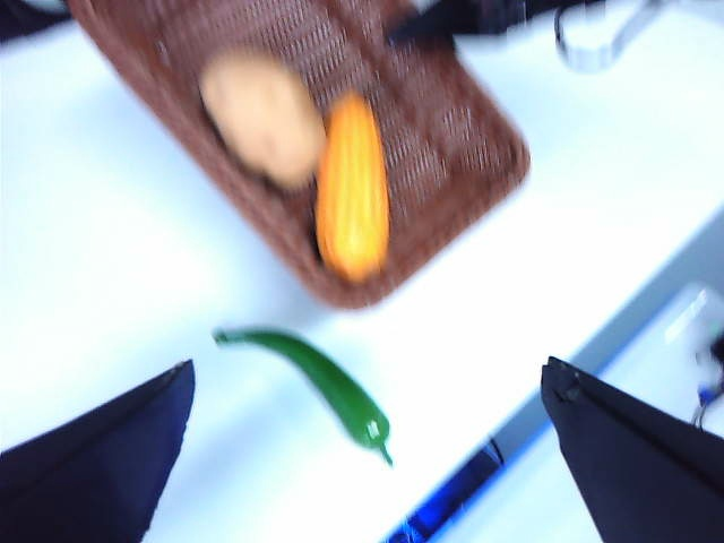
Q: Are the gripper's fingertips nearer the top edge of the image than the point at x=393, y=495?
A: yes
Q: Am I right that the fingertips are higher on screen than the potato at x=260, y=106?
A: no
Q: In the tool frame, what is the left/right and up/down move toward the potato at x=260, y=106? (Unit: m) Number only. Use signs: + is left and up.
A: 0.07, 0.06
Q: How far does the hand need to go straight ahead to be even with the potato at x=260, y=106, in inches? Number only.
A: 9
